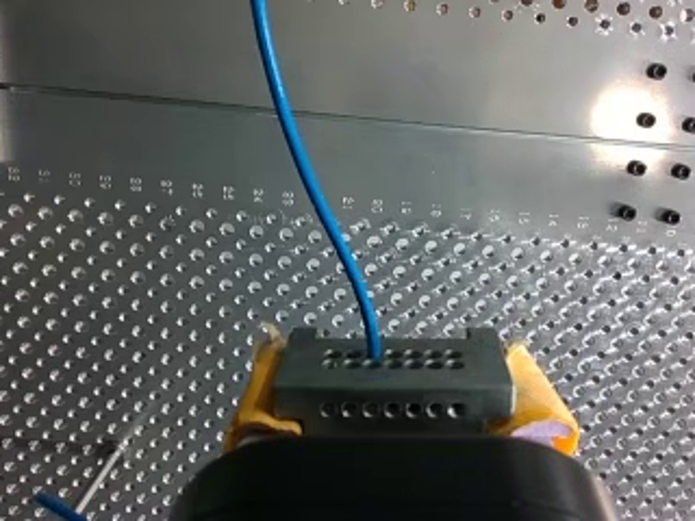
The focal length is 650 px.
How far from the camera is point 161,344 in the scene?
1.559 ft

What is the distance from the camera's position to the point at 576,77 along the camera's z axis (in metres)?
0.410

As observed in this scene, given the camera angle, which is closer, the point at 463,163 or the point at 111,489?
the point at 463,163

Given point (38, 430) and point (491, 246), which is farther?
point (38, 430)

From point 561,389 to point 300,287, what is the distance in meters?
0.205

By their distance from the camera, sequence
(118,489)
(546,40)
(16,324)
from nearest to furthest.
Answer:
1. (546,40)
2. (16,324)
3. (118,489)

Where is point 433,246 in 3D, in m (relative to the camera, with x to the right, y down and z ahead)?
(0.059, -0.010, 0.450)

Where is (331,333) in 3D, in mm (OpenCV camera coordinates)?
(-12, 52, 467)

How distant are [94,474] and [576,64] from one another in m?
0.453

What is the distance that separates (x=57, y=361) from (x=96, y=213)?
0.116 m

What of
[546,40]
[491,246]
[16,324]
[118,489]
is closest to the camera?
[546,40]

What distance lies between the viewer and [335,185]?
437 mm

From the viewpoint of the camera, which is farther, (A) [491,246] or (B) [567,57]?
(A) [491,246]

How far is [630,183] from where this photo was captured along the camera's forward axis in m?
0.427

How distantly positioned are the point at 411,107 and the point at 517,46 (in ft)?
0.246

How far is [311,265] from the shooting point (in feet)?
1.495

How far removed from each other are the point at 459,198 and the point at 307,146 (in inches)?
4.18

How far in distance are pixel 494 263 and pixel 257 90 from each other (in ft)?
0.637

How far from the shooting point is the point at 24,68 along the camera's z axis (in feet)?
1.395

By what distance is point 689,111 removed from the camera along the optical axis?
0.412m

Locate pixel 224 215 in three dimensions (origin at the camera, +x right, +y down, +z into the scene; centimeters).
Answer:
(-8.2, -3.0, 44.6)

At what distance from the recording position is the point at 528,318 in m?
0.457

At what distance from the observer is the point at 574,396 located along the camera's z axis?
47.3cm
